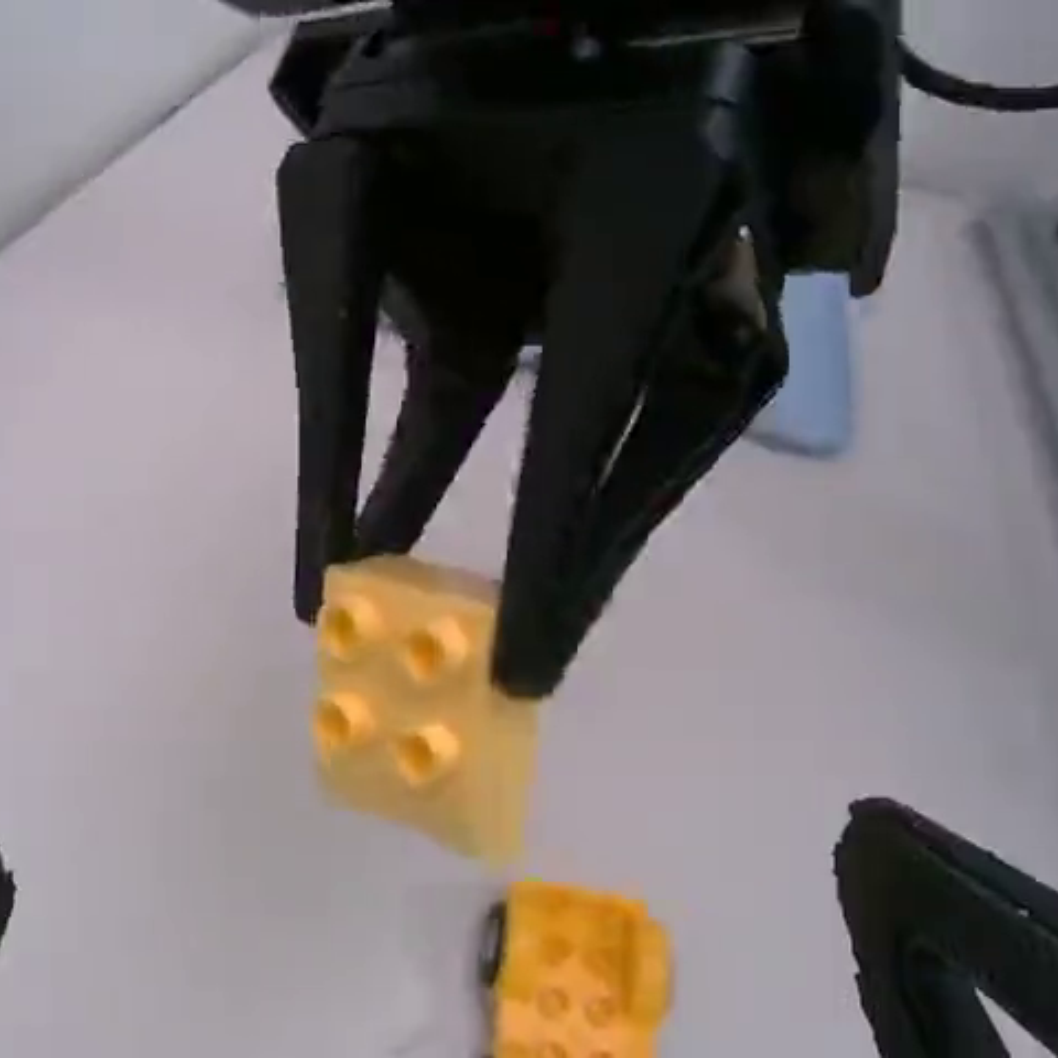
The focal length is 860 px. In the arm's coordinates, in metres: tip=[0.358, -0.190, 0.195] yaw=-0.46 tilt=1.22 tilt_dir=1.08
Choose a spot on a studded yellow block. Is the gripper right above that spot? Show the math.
Studded yellow block: pixel (419, 702)
Going straight down, the gripper lands: below the image
Gap right in the image ≈ 0.001 m
Gap up in the image ≈ 0.032 m
Image right, in the arm's axes = (cos(yaw), sin(yaw)) = (cos(-0.46), sin(-0.46)) = (0.896, -0.444)
Image up, in the arm's axes = (-sin(yaw), cos(yaw)) = (0.444, 0.896)
Move = gap right · image right + gap up · image up = 0.001 · (0.896, -0.444) + 0.032 · (0.444, 0.896) = (0.015, 0.028) m
Target = tip + move = (0.358, -0.190) + (0.015, 0.028) = (0.373, -0.162) m
Distance to move = √(0.015² + 0.028²) = 0.032 m
Lined up (within 0.02 m)? 0.032 ≥ 0.02, so no
